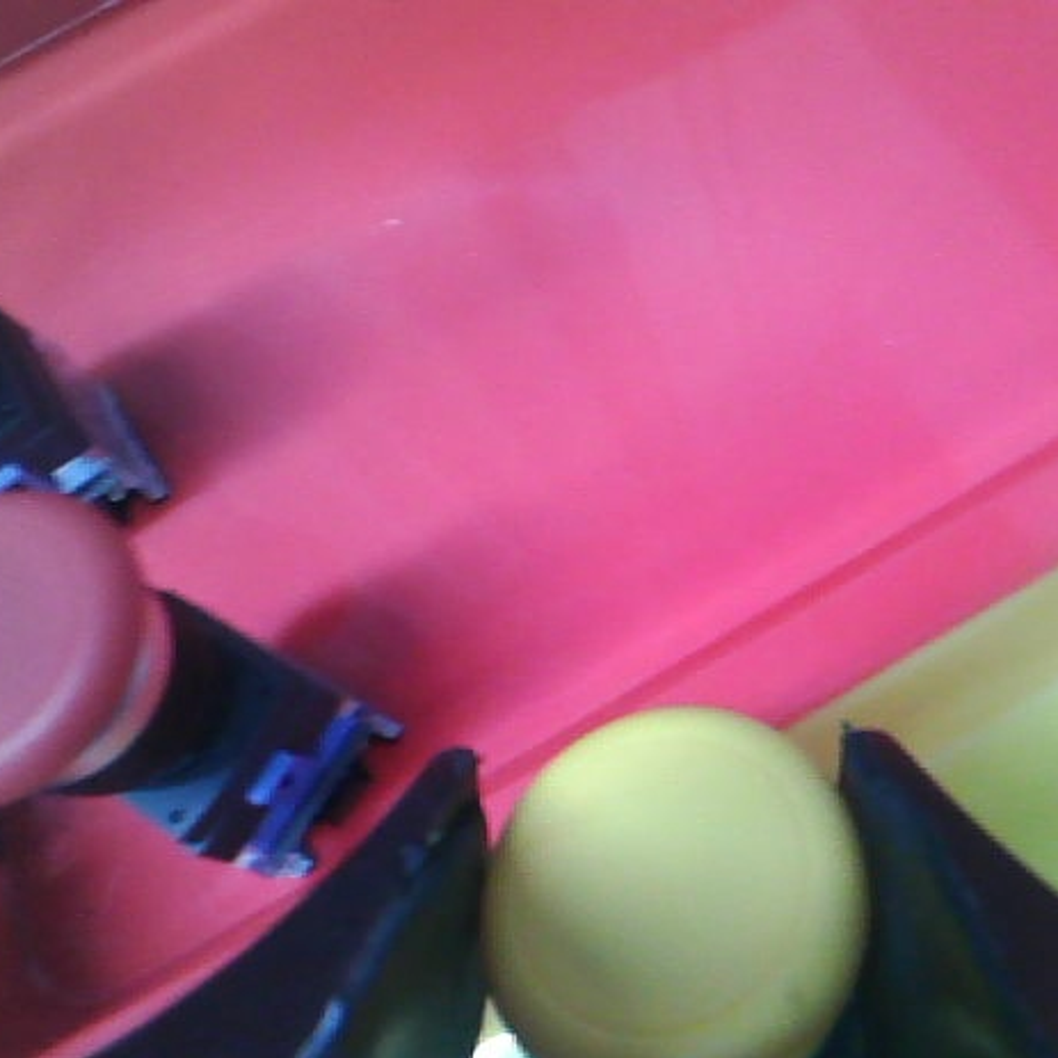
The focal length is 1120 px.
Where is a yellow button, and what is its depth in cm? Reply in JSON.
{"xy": [677, 903], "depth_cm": 9.5}
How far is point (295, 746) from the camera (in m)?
0.169
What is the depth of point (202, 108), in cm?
26.4
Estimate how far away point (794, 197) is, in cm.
23.0
